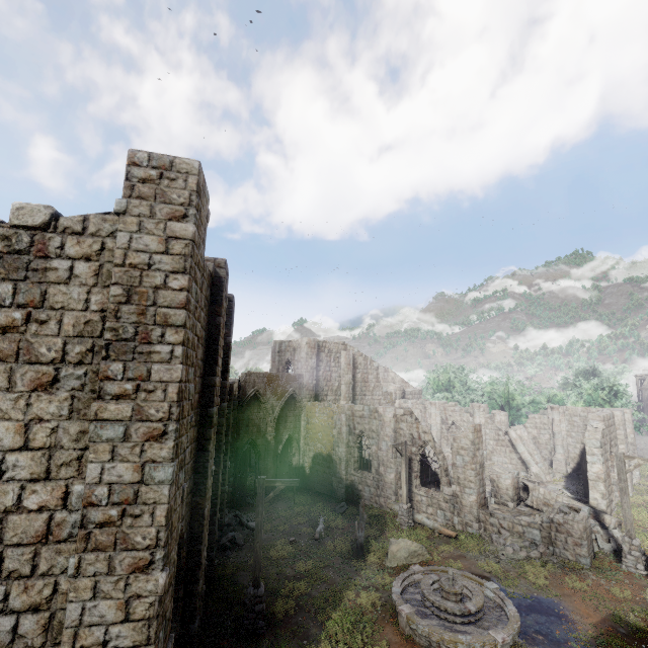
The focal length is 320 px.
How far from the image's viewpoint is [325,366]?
32.4 meters

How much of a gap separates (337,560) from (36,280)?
54.0 feet

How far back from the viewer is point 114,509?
5234mm

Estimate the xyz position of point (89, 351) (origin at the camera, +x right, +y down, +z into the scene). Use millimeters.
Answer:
(-4163, 494, 5754)

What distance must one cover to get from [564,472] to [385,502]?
780 inches

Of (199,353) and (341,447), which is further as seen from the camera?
(341,447)

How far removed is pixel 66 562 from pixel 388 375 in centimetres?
4390

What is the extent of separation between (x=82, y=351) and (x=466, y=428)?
18790mm

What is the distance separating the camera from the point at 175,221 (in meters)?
6.13

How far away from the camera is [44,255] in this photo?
5840 millimetres

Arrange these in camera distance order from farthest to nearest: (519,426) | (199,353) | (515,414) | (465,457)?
(515,414) > (519,426) > (465,457) > (199,353)

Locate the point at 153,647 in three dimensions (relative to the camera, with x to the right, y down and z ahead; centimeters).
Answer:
(-264, 500, 501)

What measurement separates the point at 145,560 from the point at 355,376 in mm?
30685

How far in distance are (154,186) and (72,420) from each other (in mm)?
4433

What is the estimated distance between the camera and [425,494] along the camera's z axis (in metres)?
20.2

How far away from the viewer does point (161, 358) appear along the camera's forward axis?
572cm

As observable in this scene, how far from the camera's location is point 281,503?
24.4m

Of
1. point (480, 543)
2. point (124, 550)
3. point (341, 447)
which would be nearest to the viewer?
point (124, 550)

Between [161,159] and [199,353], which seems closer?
[161,159]

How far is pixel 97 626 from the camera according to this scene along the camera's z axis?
491cm

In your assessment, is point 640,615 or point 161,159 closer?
point 161,159

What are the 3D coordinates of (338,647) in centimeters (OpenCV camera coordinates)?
(44, 980, 982)

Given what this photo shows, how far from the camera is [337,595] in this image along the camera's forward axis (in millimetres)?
12328
